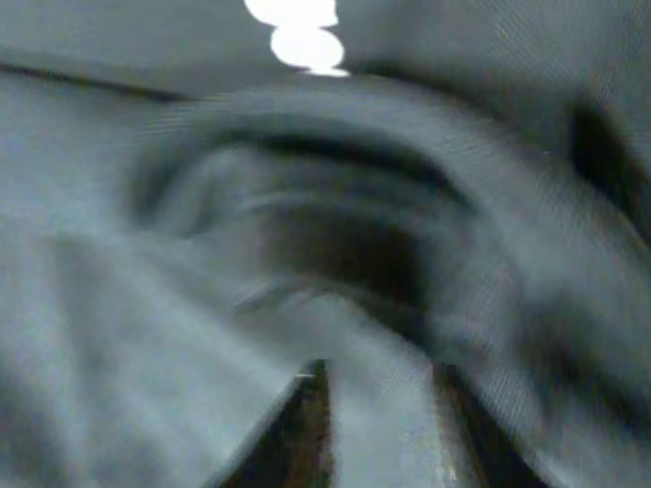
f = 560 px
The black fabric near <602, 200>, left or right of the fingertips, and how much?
Right: 4.3 cm

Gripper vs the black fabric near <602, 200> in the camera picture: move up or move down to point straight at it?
Up

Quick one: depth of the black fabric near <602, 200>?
Around 11.4 cm

